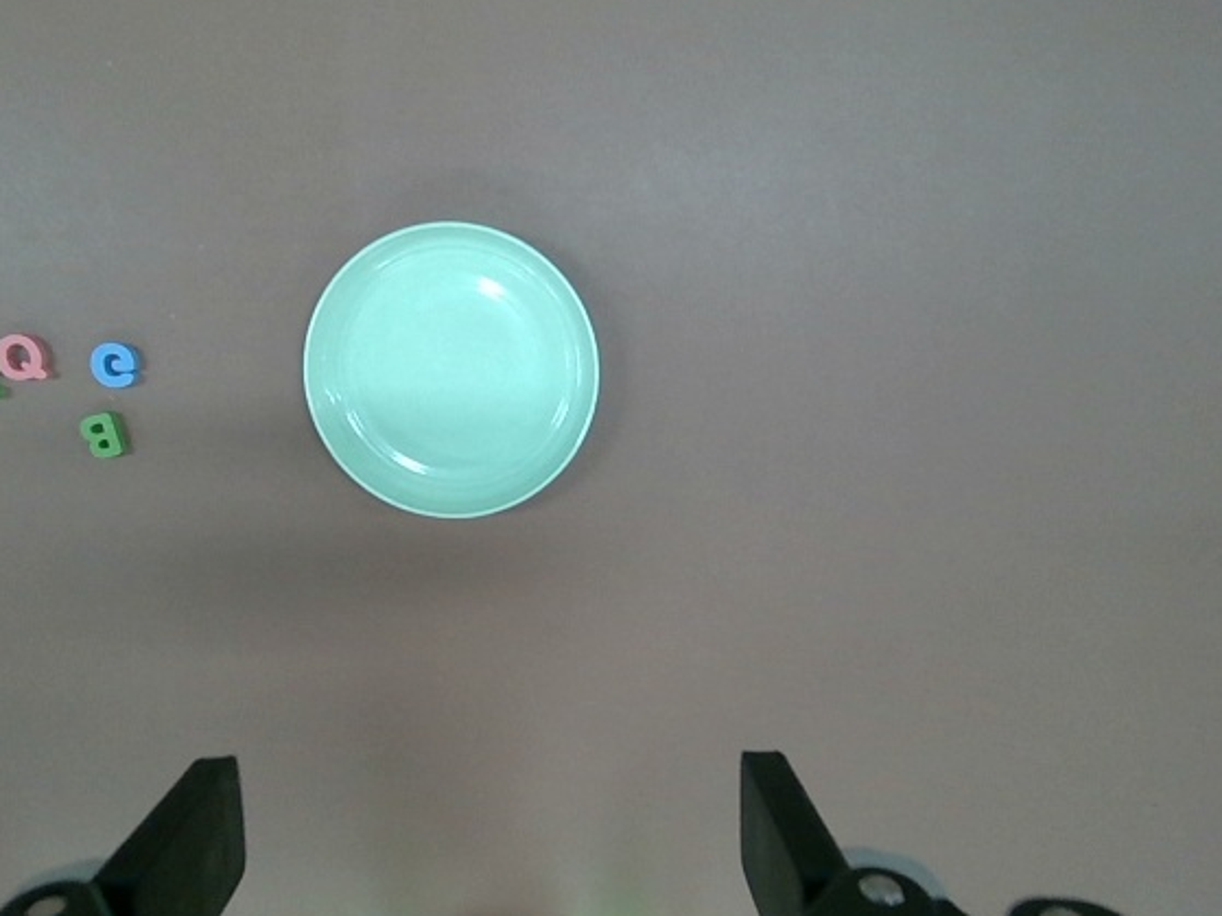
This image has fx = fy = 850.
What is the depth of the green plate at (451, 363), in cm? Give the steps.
Physical span ≈ 19.7 cm
Edges: (451, 224), (451, 517)
Span in pixels = 517 − 224 = 293 px
Distance from the camera = focal length × physical span / span in pixels = 850 × 19.7 / 293 = 57.2 cm
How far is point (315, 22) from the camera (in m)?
0.548
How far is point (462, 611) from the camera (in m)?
0.625
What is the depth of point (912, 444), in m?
0.594
